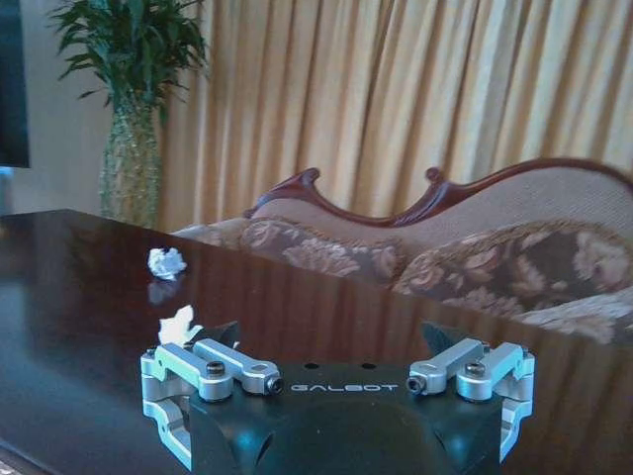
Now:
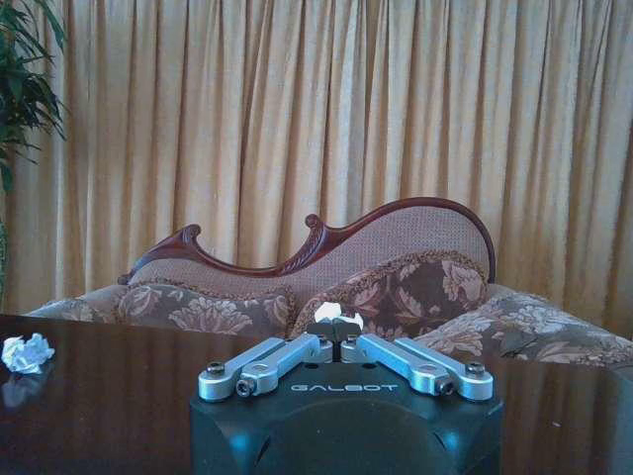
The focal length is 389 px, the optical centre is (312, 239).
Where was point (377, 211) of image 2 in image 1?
[508, 169]
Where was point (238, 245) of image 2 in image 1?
[356, 192]
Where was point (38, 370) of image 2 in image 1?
[172, 278]
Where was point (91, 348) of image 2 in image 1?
[216, 268]
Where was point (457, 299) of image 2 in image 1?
[591, 278]
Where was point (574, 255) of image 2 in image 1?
out of view
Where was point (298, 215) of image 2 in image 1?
[420, 167]
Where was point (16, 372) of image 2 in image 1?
[157, 276]
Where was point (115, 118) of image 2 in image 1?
[252, 60]
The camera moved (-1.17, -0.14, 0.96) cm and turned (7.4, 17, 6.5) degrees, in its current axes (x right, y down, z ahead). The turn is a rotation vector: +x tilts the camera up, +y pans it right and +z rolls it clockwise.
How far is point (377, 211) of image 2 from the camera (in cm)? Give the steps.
Match in image 1: (508, 169)
Lens distortion: small
Corrected for the turn = (508, 169) rotated by (-7.4, -17, -6.5) degrees = (372, 211)
Parallax in x = 372 - 377 = -5 px, too small to triangulate
Depth by eye ≈ 175.2 cm
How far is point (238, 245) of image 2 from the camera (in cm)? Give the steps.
Match in image 1: (356, 192)
Lens distortion: small
Corrected for the turn = (356, 192) rotated by (-7.4, -17, -6.5) degrees = (237, 244)
Parallax in x = 237 - 238 = -1 px, too small to triangulate
Depth by eye ≈ 231.8 cm
